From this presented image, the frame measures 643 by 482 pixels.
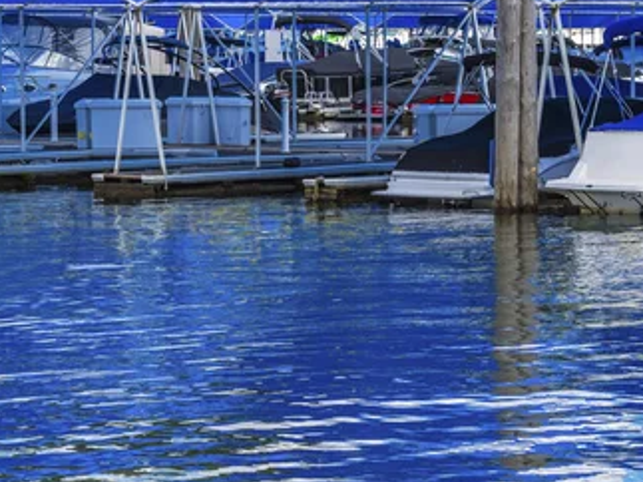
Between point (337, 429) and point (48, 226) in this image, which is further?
point (48, 226)

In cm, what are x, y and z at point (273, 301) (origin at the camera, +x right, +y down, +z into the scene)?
(-42, 53, 2130)

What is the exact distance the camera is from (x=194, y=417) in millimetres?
14965

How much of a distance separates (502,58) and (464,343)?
13.1 meters

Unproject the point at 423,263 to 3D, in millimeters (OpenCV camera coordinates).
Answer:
(1033, 233, 24602)

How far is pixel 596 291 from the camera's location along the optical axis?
21.6 m

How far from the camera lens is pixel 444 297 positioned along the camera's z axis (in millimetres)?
21392

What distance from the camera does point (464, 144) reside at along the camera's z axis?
3264 cm

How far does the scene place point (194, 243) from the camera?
27.4 meters

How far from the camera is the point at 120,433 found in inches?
566

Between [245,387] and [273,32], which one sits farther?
[273,32]

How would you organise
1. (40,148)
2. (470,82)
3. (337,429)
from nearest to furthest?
(337,429)
(40,148)
(470,82)

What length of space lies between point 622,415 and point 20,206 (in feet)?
67.7

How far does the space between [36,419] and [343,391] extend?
2.13 metres

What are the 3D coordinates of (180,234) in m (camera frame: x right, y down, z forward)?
(-1.67, -0.08, 28.76)

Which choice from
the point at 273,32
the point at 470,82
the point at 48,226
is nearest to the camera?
the point at 48,226

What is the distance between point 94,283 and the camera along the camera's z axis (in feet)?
75.8

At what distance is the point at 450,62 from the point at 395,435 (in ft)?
141

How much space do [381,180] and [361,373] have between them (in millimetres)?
17648

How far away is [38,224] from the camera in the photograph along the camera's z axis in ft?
101

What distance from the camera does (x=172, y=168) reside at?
38116 mm

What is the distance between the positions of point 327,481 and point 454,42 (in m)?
50.2
